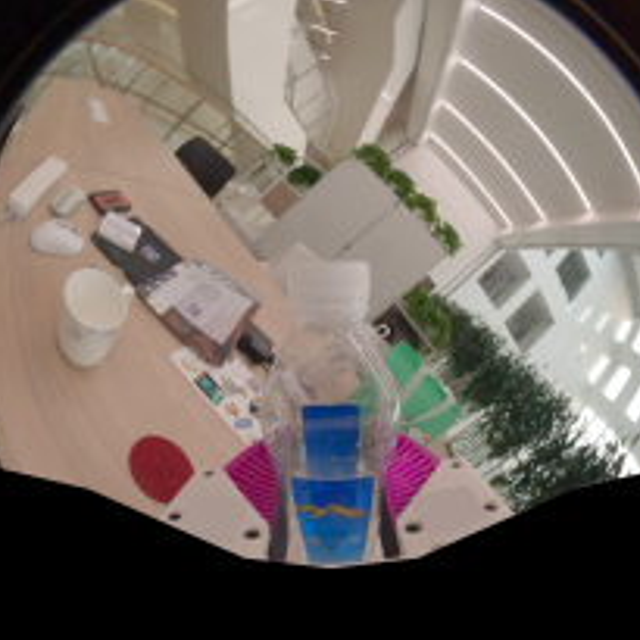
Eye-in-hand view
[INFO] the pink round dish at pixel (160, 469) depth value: 24.4cm
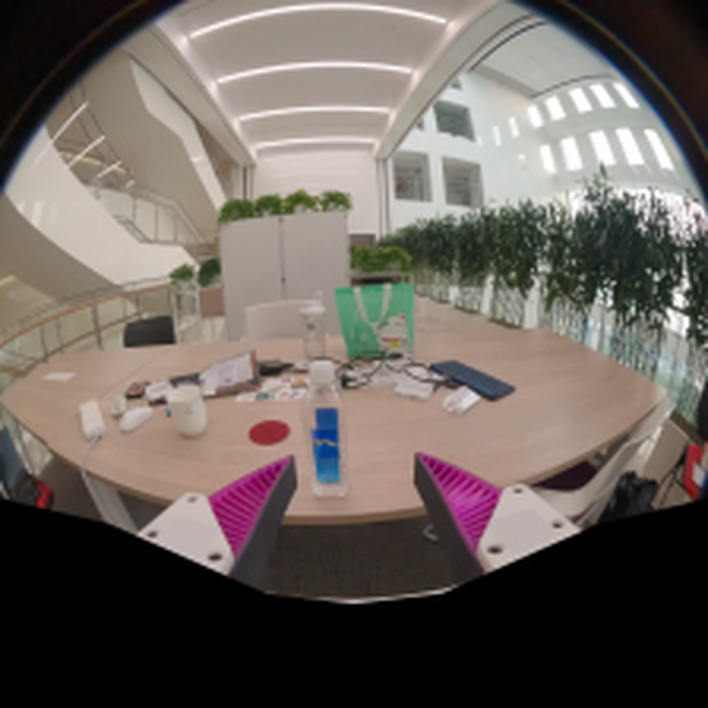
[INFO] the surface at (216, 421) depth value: 58.3cm
